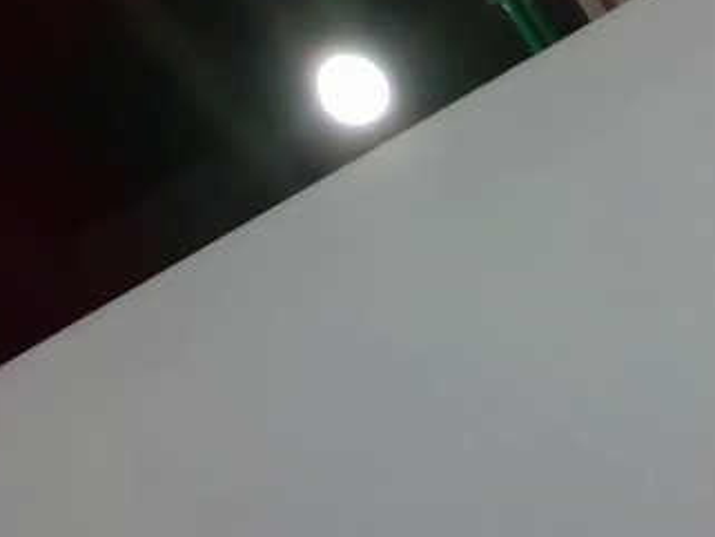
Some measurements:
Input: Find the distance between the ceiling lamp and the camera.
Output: Somewhere near 3856 mm.
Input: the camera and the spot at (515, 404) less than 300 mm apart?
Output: No
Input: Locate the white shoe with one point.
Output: I can't spot any white shoe.
